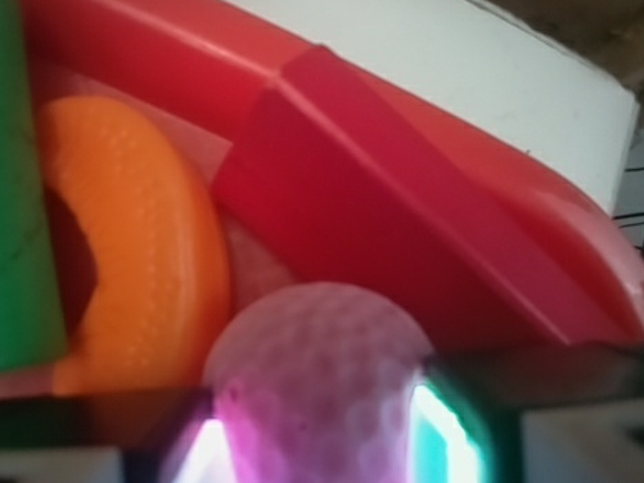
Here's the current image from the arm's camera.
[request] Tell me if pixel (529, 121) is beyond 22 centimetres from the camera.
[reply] no
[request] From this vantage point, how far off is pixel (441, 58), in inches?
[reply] 4.3 inches
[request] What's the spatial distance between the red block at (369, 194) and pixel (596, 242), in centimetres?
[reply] 4.7 centimetres
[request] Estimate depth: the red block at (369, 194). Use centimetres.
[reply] 6.6 centimetres
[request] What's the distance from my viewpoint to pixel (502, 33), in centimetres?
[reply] 11.3 centimetres
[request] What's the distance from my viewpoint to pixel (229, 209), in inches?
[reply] 3.3 inches
